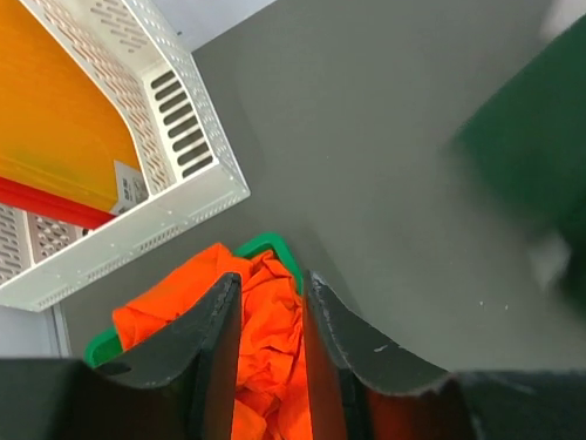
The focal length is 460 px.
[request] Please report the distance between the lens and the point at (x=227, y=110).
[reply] 59.7 cm
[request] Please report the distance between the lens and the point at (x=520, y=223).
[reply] 44.8 cm
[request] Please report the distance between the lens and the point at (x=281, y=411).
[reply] 40.1 cm
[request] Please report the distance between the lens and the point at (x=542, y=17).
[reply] 51.0 cm
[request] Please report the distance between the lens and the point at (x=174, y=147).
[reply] 59.9 cm
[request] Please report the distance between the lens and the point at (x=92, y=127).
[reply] 48.4 cm
